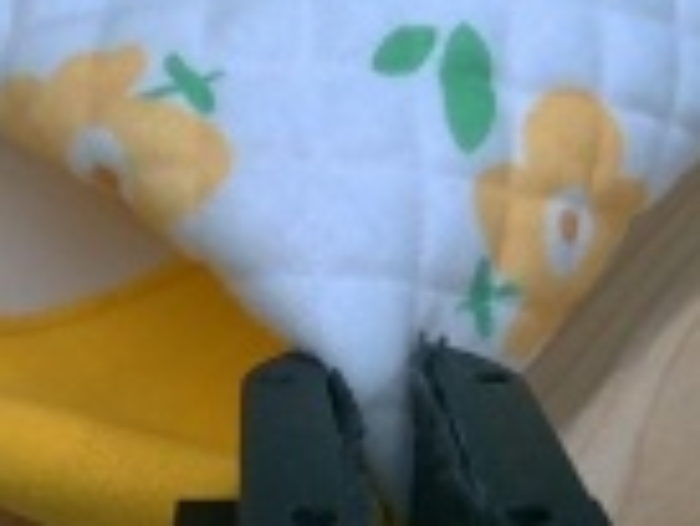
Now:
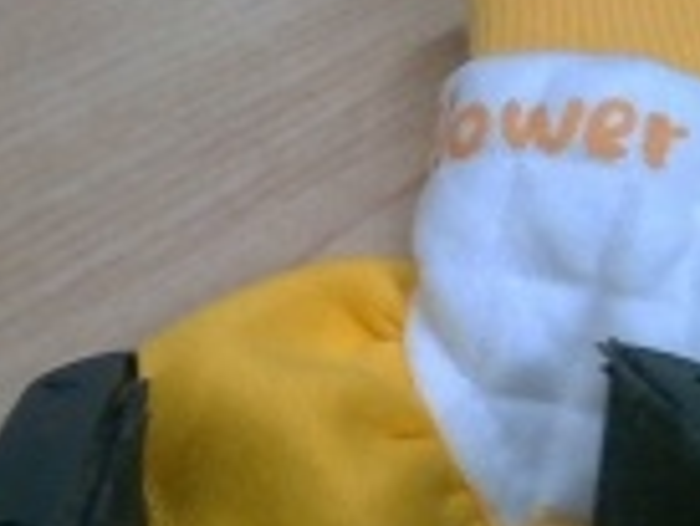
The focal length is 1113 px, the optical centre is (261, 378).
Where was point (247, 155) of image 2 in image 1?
out of view
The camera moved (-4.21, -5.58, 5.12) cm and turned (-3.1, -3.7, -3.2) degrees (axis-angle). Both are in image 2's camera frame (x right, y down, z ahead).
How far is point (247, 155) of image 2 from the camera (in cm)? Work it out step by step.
Same point in image 1: out of view, so can't triangulate
Depth by eye ≈ 13.5 cm
